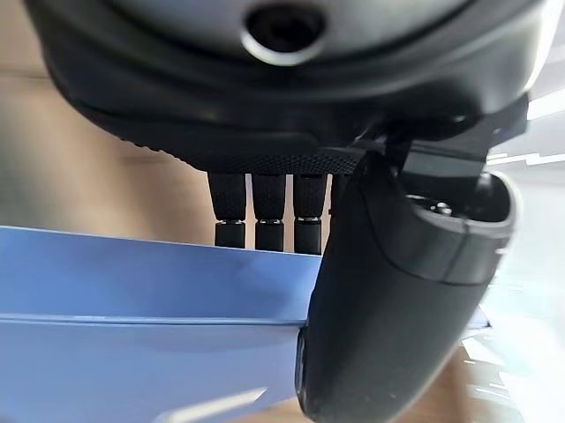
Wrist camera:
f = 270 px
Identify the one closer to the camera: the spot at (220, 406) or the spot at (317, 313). Out of the spot at (220, 406) and the spot at (317, 313), closest to the camera is the spot at (317, 313).
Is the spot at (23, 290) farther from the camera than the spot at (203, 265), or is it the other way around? Between the spot at (23, 290) and the spot at (203, 265), the object deeper in the scene is the spot at (203, 265).
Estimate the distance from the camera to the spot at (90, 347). The scene depth at the spot at (90, 347) is 3.2 in.
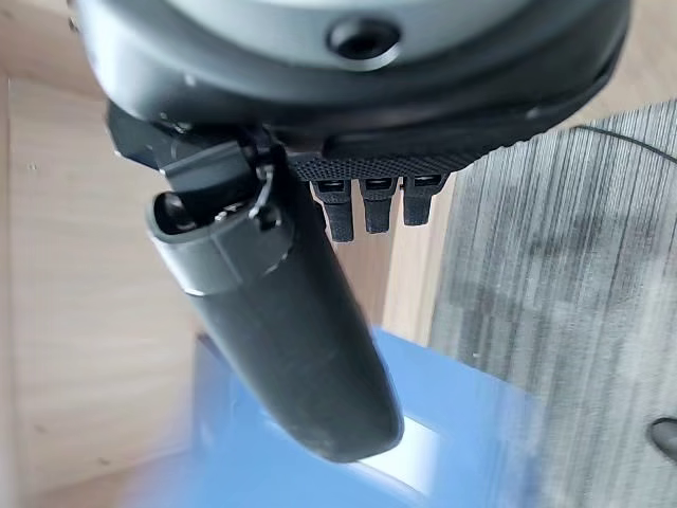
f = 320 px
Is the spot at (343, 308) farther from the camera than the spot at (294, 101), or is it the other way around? Between the spot at (343, 308) and the spot at (294, 101), the object deeper in the scene is the spot at (343, 308).
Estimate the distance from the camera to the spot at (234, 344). The scene depth at the spot at (234, 344) is 2.8 in.
